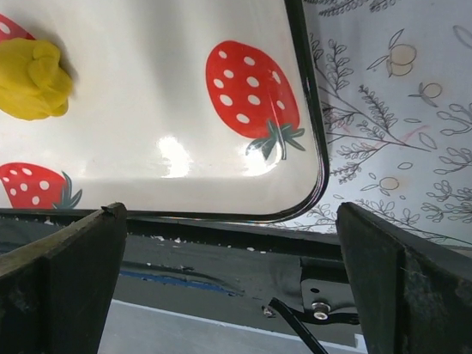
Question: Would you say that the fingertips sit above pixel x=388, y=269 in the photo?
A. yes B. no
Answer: A

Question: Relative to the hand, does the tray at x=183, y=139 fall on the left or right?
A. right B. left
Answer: B

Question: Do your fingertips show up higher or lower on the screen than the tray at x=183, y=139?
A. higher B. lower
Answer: B

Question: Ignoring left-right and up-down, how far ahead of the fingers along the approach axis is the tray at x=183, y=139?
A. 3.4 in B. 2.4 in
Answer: B

